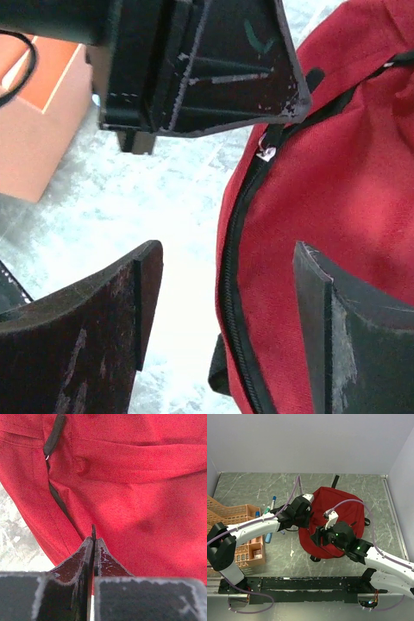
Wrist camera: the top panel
<question>Would moving the gripper 0.084 m in its pointing direction leave it still before the black zipper near (236, 215)? Write 1 for yes and 0 for no.</question>
<answer>0</answer>
<question>Give the lateral move that would center the gripper on the black zipper near (236, 215). Give it in metres. Count right as positive.</question>
<answer>0.002</answer>
